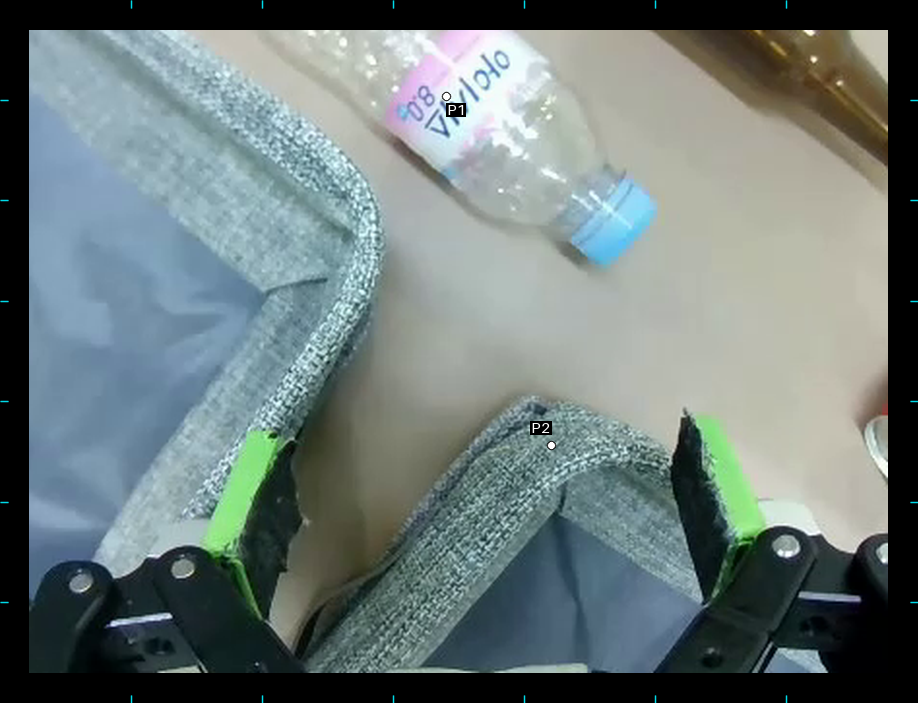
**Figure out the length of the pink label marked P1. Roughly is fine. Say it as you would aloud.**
Fifty-six millimetres.

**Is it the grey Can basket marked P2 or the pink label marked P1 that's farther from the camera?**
The pink label.

